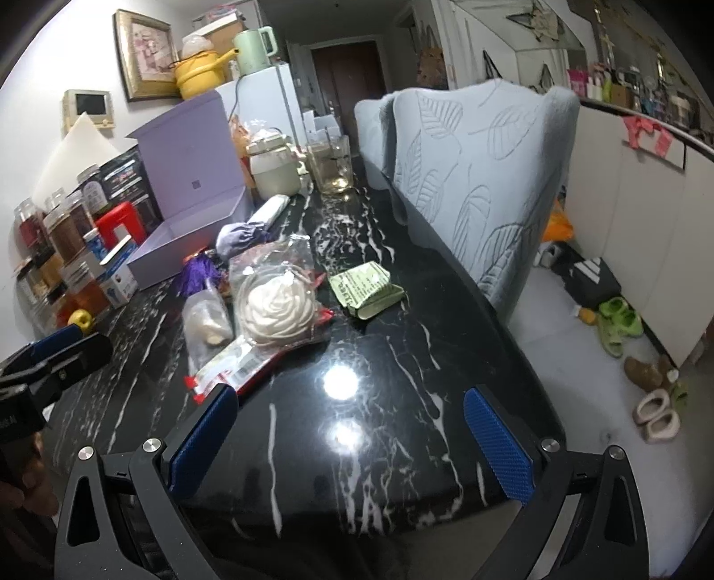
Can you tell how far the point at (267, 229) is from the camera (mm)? Close to 434 mm.
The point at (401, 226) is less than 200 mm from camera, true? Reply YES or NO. NO
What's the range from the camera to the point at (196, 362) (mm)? 228 mm.
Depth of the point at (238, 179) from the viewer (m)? Around 0.53 m.
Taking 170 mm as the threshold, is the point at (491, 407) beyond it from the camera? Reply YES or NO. NO
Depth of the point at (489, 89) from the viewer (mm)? Its depth is about 289 mm.
